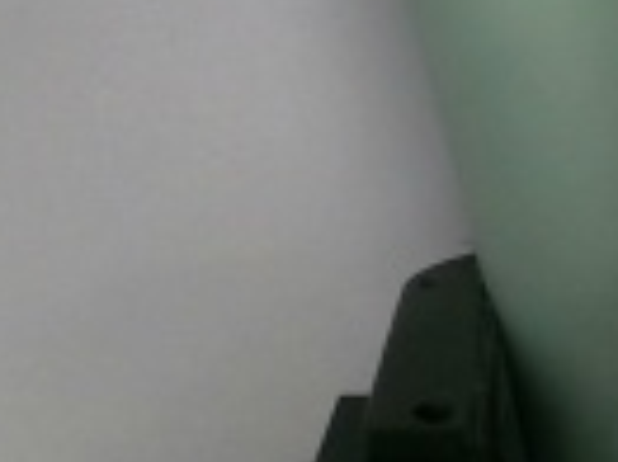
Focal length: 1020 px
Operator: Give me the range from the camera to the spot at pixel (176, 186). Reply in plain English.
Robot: 11.5 centimeters.
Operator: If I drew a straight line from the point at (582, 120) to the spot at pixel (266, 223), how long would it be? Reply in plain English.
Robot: 4.5 centimeters or so.
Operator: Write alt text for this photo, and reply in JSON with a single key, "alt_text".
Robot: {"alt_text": "Blurry close-up of a dark gripper finger in front of a plain pale grey surface, with a smooth green area on the right."}
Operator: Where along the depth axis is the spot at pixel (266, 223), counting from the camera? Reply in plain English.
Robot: Around 11.3 centimeters.
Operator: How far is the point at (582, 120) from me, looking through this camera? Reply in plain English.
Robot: I'd say 7.6 centimeters.
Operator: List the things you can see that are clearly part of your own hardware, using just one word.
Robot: Gripper
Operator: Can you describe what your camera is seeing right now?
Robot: A plain, pale grey surface fills most of my view, and a smooth, blurry green area runs down the right side. A dark gripper finger with small holes in it reaches up from the bottom edge, right of centre.
